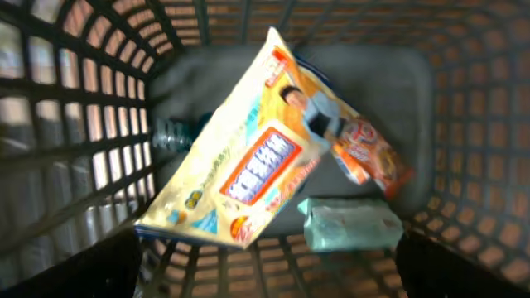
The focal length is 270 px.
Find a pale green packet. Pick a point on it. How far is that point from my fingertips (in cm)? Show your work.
Where the fingertips would meet: pixel (264, 244), depth ≈ 9.5 cm
Pale green packet: pixel (349, 224), depth ≈ 30.0 cm
Forward = object depth - fingertip depth = 30.0 - 9.5 = 20.5 cm
Right of the fingertips ≈ 9.3 cm
Down from the fingertips ≈ 5.0 cm
Straight-line distance = √(forward² + right² + down²) = √(20.5² + 9.3² + 5.0²) = 23.1 cm
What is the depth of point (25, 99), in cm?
14.6
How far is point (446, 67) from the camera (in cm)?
32.1
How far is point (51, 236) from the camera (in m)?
0.163
